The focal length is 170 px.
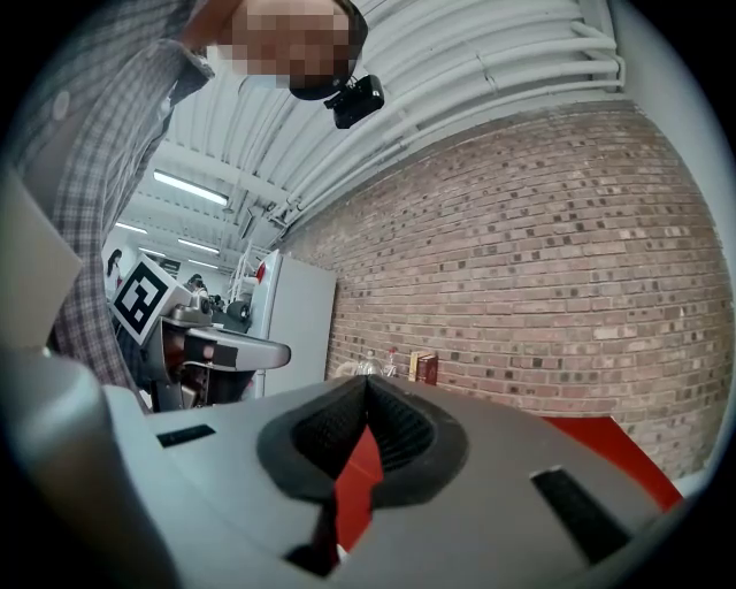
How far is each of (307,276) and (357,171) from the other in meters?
1.103

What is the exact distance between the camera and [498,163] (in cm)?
74.5

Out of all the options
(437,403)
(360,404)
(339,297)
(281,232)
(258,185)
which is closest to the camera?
(437,403)

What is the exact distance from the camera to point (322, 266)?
1.804m

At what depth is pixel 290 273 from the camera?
115.7cm

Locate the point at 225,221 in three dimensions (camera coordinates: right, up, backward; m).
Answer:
(-3.122, 1.541, -3.086)

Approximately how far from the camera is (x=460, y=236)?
34.15 inches

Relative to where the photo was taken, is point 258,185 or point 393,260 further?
point 258,185

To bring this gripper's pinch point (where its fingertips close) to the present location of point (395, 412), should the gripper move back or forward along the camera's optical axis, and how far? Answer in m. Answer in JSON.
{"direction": "back", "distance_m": 0.032}

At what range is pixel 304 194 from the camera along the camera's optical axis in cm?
198.8

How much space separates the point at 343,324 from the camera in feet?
4.531

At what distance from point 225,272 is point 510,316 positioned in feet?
18.609

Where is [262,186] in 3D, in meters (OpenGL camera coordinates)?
(-1.473, 1.472, -2.034)

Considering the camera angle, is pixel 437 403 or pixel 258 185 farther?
pixel 258 185

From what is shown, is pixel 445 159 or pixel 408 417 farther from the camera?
pixel 445 159

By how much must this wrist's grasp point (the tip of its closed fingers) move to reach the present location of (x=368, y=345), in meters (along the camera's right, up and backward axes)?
(0.017, -0.321, -1.052)

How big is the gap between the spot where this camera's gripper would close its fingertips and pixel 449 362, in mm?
850

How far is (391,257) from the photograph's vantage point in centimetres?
118.1

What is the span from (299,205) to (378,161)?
1200 millimetres

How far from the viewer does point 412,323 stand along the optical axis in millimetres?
974

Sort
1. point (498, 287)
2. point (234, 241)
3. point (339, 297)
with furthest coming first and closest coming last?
point (234, 241) → point (339, 297) → point (498, 287)

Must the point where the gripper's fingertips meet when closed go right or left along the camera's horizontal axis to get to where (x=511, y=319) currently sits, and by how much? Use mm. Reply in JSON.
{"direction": "right", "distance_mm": 641}

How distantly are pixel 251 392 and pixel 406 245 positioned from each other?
1.453m

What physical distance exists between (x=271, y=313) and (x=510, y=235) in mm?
1426

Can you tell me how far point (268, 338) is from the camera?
3.355ft

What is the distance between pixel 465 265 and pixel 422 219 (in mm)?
434

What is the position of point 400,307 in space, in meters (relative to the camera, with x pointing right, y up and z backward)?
(0.206, -0.102, -1.049)
